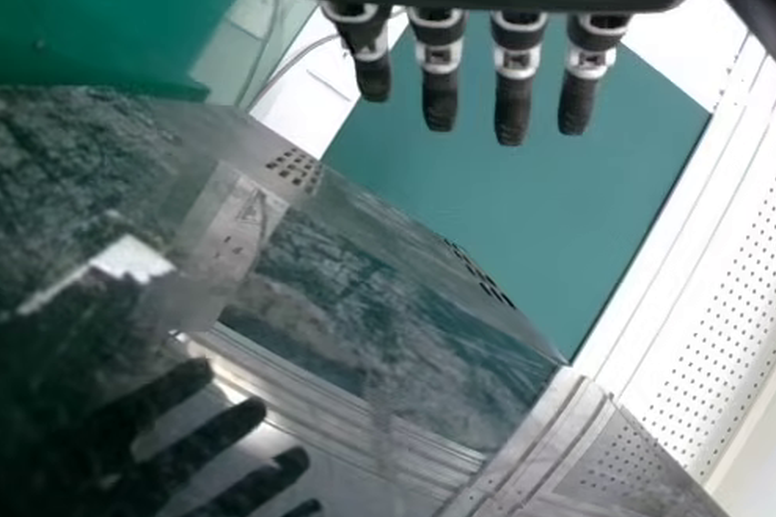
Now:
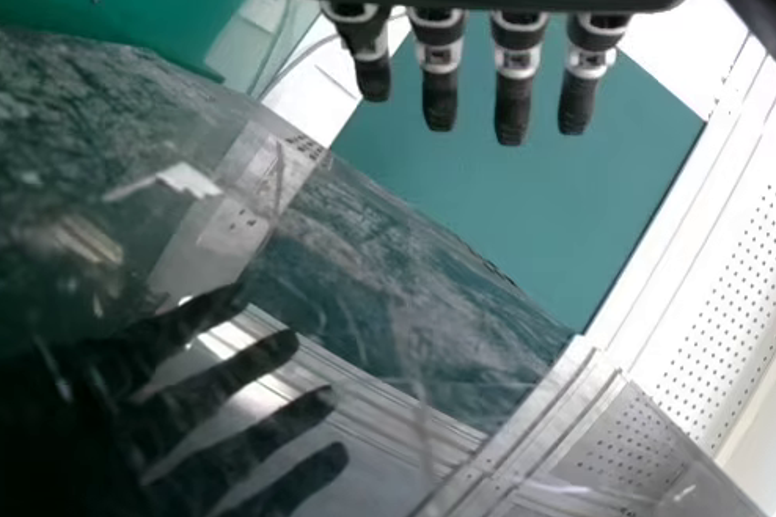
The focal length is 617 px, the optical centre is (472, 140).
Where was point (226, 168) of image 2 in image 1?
[183, 233]
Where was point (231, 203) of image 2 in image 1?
[185, 277]
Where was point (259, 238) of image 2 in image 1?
[212, 320]
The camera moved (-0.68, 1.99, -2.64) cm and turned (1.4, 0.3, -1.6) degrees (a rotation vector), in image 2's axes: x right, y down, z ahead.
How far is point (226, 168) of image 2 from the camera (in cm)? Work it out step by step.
In image 1: (183, 233)
Lens distortion: too large to triangulate
Depth by eye ≈ 19.9 cm
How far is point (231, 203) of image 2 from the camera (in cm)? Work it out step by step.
In image 1: (185, 277)
Lens distortion: too large to triangulate
Depth by eye ≈ 17.5 cm
